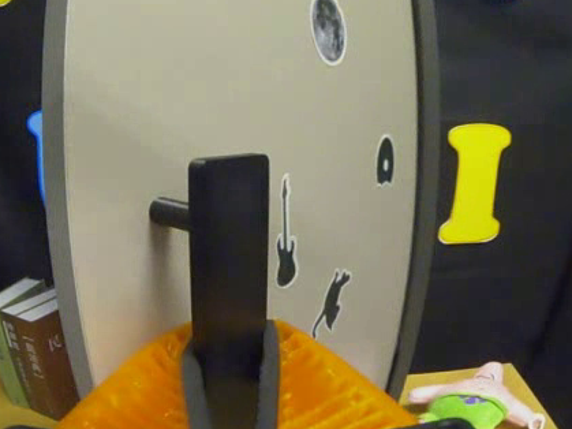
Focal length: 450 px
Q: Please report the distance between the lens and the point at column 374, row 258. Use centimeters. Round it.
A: 32
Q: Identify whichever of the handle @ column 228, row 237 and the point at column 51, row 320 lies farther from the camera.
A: point at column 51, row 320
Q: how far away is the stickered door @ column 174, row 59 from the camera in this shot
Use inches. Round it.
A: 5
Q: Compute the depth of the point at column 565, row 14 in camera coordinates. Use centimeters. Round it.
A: 78
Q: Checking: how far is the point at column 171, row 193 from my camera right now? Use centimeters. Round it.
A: 14
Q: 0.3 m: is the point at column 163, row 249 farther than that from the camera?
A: no
